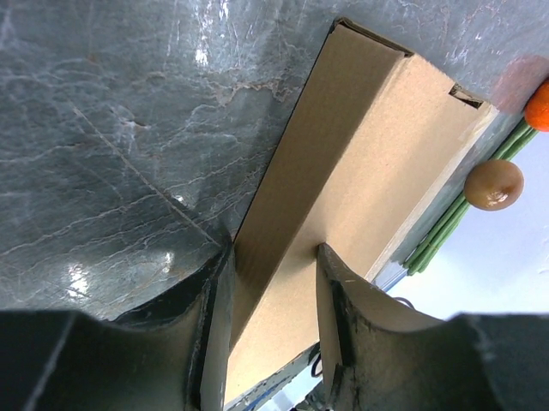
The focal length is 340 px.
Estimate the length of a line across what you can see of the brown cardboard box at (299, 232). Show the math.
Real size ≈ 12.8 cm
Endpoints: (233, 326), (422, 59)
Size in the image = √((422 - 233)² + (326 - 59)²) = 327 px
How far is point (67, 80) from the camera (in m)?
0.066
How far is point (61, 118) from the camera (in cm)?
7.0
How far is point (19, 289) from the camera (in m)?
0.089
